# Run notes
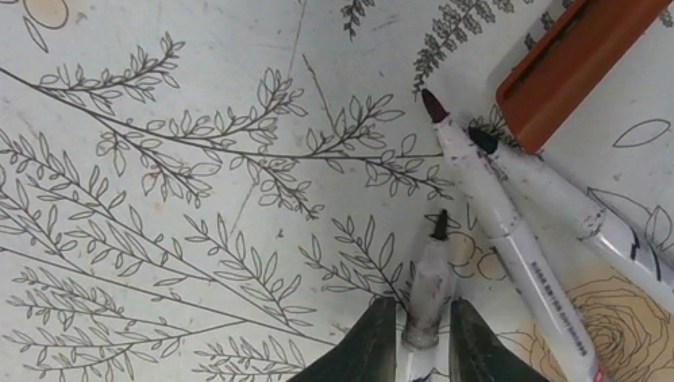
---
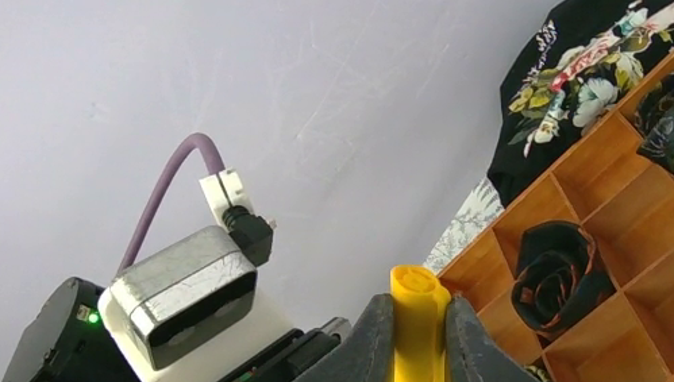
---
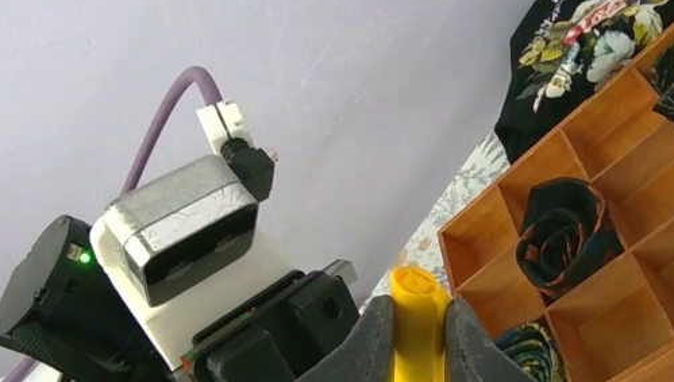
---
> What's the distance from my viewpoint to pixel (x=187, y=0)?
approx. 634 mm
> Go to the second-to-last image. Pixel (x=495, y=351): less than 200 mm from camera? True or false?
true
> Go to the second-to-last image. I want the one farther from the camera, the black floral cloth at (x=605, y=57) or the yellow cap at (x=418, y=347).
the black floral cloth
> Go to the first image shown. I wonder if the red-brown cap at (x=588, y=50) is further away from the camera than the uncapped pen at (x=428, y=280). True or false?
false
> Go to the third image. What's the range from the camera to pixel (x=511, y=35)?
approx. 735 mm
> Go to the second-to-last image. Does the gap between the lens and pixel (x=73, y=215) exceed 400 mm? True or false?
true
